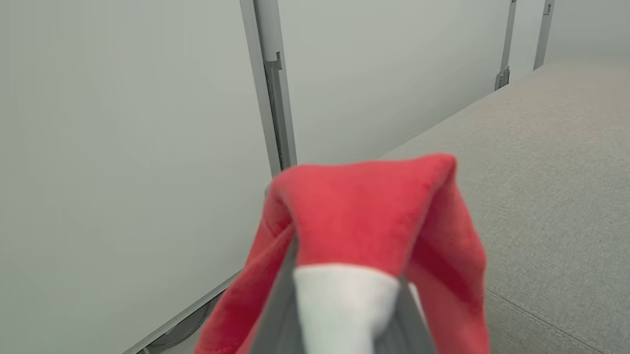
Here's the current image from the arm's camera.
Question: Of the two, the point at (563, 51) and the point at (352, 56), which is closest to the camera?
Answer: the point at (352, 56)

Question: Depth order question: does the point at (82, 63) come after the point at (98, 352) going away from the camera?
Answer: no

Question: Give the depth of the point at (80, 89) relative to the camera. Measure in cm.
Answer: ~52.7 cm

